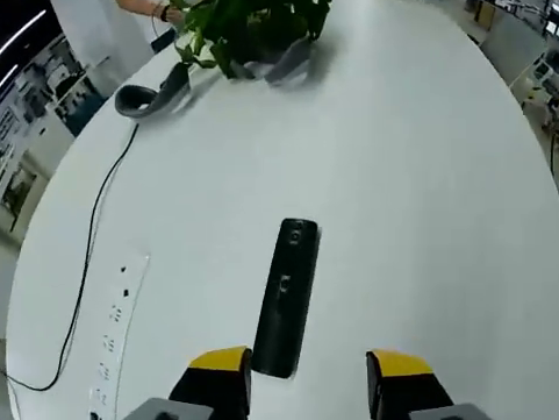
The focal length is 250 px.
* **range to point (217, 146) (centimeters):** 34
* **direct distance point (382, 135)–point (217, 146) (centimeters):** 23
* **point-to-point distance point (420, 292)–point (138, 179) (centimeters):** 41
* **3D distance between point (150, 175) and point (317, 379) (centimeters):** 35
* **distance from camera to point (317, 379) (centimeters):** 17
* **point (382, 135) distance from lens (centimeters):** 29
* **proximity winner point (292, 341) vs point (138, 179):** point (292, 341)
* **point (420, 292) range from camera (centimeters):** 19
